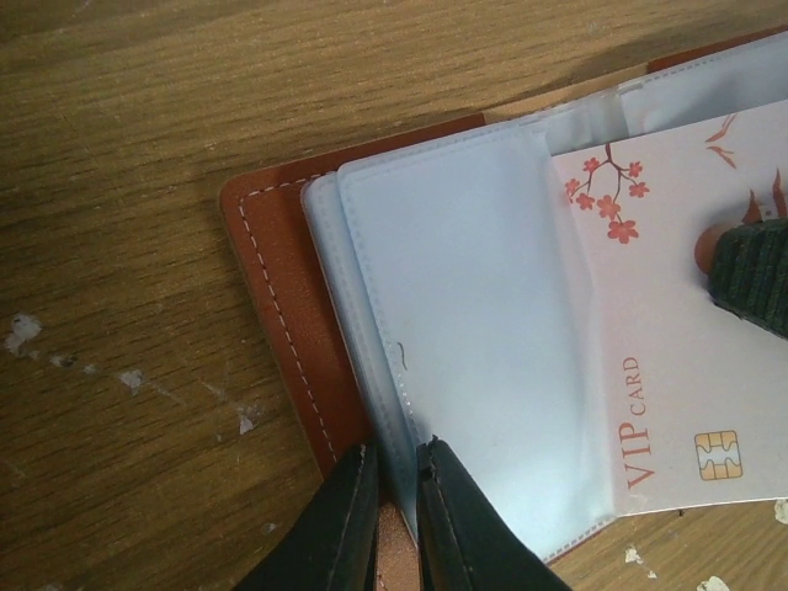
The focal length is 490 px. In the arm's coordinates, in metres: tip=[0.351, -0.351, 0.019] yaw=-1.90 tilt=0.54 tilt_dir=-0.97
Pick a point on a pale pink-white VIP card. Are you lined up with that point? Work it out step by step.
Pale pink-white VIP card: pixel (693, 376)
Going straight down, the gripper lands at: (395, 473)
Error right in the picture: about 0.069 m
Error up in the picture: about 0.016 m
Picture right, in the arm's axes = (cos(yaw), sin(yaw)) = (cos(-1.90), sin(-1.90)) = (-0.323, -0.946)
Picture up, in the arm's axes = (-sin(yaw), cos(yaw)) = (0.946, -0.323)
Move = error right * picture right + error up * picture up = 0.069 * (-0.323, -0.946) + 0.016 * (0.946, -0.323) = (-0.007, -0.070) m
New position = tip + move = (0.351, -0.351) + (-0.007, -0.070) = (0.344, -0.421) m
Distance to move = sqrt((-0.007)^2 + (-0.070)^2) = 0.070 m
Lined up (within 0.02 m)? 0.070 >= 0.02, so no
